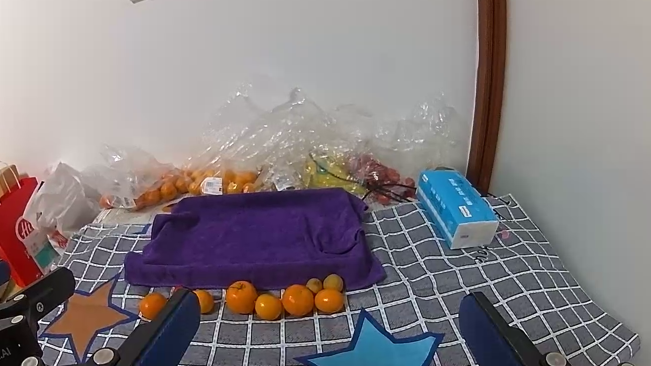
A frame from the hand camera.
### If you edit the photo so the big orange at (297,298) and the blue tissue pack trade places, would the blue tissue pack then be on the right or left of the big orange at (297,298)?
left

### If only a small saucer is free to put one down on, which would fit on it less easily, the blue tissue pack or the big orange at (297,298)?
the blue tissue pack

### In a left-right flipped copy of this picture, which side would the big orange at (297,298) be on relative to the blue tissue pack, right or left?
right

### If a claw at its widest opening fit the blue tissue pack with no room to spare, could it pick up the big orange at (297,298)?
yes

